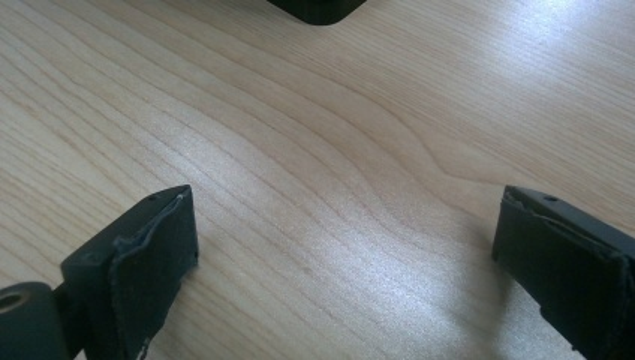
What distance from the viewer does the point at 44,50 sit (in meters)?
0.140

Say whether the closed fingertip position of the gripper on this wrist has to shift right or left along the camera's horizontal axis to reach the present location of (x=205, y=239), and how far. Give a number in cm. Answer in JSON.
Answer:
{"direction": "left", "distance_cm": 4.4}

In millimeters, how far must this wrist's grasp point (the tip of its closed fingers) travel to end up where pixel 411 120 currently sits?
43

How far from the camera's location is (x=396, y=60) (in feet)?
0.450

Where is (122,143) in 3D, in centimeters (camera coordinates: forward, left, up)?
(11.9, 7.2, 1.4)

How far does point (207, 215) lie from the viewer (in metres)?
0.107

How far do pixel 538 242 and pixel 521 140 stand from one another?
0.060m

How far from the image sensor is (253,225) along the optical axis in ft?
0.345

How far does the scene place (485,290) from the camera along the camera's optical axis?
0.096 m

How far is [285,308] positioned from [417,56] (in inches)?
4.45

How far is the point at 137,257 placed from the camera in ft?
0.205

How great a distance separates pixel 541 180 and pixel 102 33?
18.9 cm

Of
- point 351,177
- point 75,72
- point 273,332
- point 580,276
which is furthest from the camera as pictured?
point 75,72

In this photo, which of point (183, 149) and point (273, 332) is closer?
point (273, 332)

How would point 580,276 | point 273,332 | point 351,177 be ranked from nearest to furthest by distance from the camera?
1. point 580,276
2. point 273,332
3. point 351,177

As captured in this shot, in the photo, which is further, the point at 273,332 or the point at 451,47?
the point at 451,47

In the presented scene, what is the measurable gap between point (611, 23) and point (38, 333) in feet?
0.737

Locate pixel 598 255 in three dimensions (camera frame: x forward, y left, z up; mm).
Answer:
(60, -52, -14)

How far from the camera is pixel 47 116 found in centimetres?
12.5

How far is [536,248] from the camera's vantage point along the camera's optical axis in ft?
0.242

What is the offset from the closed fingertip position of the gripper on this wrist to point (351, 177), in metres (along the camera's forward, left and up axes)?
(0.000, -0.003, 0.009)

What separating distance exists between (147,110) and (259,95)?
0.044 metres

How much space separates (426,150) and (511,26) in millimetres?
83

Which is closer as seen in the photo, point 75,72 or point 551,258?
point 551,258

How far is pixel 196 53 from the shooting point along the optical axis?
140 millimetres

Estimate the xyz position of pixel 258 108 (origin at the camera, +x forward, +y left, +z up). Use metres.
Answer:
(0.126, 0.022, 0.028)

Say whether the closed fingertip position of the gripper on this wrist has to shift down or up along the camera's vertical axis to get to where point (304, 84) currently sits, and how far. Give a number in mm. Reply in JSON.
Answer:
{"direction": "up", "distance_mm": 47}
